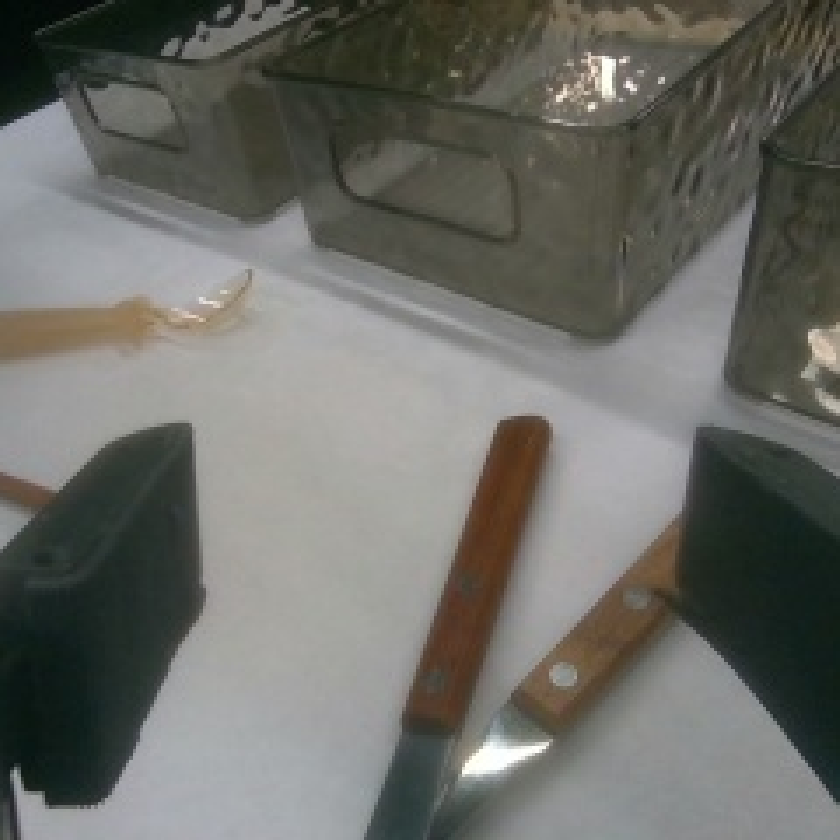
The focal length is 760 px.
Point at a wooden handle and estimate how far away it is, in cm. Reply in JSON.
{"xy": [624, 621], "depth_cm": 17.3}
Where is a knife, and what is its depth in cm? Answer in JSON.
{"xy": [456, 645], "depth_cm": 17.6}
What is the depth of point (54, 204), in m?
0.420
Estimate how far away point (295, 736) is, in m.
0.179
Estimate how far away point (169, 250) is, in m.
0.360
